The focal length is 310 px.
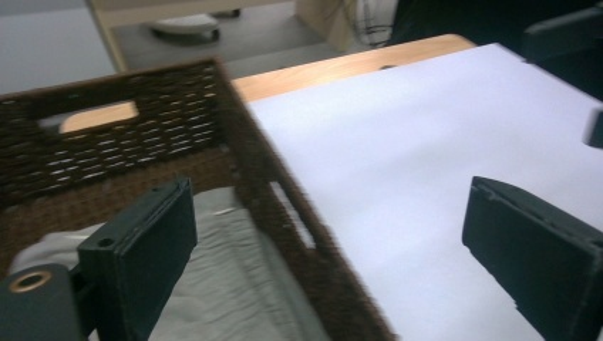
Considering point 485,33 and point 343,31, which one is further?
point 343,31

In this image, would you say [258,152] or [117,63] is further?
[117,63]

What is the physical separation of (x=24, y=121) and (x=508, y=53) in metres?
0.777

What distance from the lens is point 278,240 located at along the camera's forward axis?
11.07 inches

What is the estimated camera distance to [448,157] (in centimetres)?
41.4

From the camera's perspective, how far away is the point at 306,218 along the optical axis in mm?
203

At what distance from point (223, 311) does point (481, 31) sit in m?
1.552

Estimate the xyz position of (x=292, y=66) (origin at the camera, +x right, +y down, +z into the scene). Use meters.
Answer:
(-0.051, -0.590, 1.736)

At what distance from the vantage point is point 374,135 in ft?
1.428

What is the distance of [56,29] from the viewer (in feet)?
3.725

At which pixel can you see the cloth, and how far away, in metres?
[228,284], 0.245 metres

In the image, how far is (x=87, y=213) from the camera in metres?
0.318

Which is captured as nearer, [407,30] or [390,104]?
[390,104]

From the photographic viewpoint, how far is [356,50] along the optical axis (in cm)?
184.2

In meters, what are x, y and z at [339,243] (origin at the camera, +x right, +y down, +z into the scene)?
(0.039, 0.076, 0.321)

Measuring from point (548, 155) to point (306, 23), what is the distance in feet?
6.429

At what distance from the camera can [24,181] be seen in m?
0.306

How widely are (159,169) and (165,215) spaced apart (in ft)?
1.036
